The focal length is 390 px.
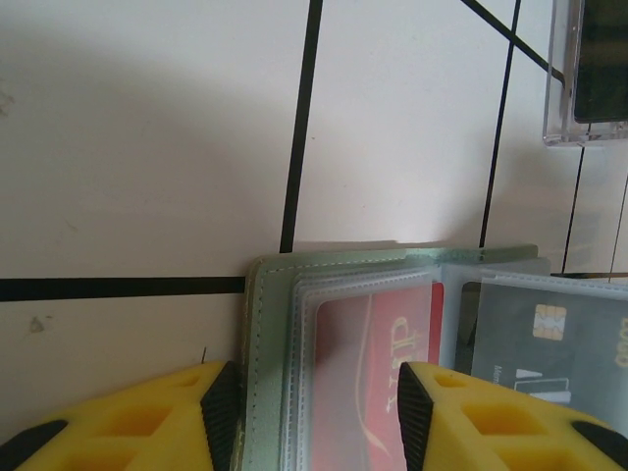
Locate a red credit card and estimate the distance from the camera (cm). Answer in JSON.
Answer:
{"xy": [377, 363], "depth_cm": 11.3}

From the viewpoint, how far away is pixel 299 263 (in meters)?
0.101

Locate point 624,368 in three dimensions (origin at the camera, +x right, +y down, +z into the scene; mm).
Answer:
(83, 35, 102)

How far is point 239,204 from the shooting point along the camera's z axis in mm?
90

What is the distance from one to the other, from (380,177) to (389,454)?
8.7cm

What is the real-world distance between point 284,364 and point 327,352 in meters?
0.012

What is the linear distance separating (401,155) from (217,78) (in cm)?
6.4

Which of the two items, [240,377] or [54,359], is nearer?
[54,359]

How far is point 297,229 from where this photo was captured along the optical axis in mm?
102

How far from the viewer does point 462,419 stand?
0.065 m

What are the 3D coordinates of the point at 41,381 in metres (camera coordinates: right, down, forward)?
(-0.049, 0.026, 0.070)

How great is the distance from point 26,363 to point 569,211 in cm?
25.3

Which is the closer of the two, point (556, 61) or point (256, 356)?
point (256, 356)

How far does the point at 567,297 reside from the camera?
0.364 feet

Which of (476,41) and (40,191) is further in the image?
(476,41)

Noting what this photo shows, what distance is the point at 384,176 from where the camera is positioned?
12.0 centimetres

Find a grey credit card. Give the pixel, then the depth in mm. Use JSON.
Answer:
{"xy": [549, 353], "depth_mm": 114}

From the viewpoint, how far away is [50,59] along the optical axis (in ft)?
0.212

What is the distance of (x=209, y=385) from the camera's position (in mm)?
77
